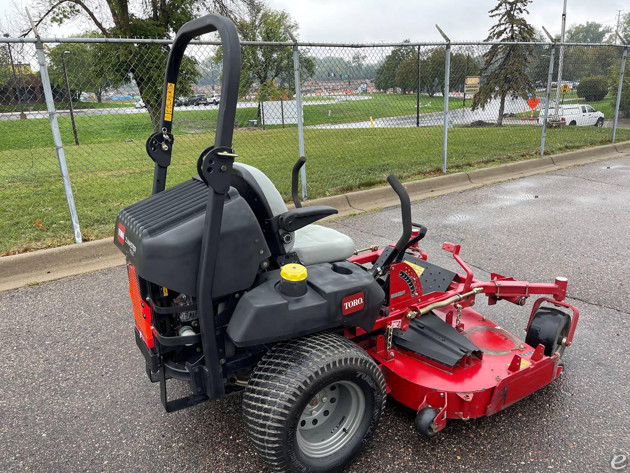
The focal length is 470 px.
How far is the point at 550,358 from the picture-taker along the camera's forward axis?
2664 millimetres

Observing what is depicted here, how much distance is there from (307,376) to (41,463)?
1.53m

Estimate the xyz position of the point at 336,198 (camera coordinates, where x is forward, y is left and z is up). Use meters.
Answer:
(6.95, -0.32, 0.57)

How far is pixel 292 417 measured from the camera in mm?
1987

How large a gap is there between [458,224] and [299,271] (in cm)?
441

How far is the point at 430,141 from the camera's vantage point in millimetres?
10961

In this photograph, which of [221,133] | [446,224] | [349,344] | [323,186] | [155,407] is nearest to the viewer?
[221,133]

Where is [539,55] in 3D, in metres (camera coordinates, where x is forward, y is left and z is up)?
(10.07, -4.84, 3.89)

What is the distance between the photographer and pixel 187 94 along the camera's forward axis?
640cm

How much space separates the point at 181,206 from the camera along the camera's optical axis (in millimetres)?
2166

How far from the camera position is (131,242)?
6.88 feet

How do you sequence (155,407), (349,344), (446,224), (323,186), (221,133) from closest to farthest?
(221,133)
(349,344)
(155,407)
(446,224)
(323,186)

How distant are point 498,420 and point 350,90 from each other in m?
5.60

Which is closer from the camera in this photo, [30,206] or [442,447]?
[442,447]

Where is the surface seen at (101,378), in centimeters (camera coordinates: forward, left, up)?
(310, 141, -94)

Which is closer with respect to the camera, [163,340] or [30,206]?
[163,340]

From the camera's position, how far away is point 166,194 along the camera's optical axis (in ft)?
7.86

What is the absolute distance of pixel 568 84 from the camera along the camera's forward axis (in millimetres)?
10680

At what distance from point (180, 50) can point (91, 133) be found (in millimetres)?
5387

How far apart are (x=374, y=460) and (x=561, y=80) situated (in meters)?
11.0

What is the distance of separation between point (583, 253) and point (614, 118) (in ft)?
27.2

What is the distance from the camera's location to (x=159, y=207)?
223 centimetres
